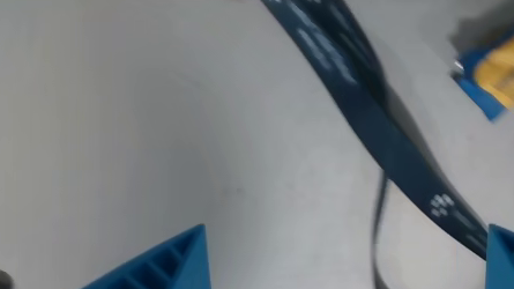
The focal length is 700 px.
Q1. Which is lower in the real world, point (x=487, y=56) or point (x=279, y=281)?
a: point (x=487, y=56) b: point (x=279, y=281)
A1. b: point (x=279, y=281)

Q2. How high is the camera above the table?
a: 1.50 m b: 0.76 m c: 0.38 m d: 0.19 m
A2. c: 0.38 m

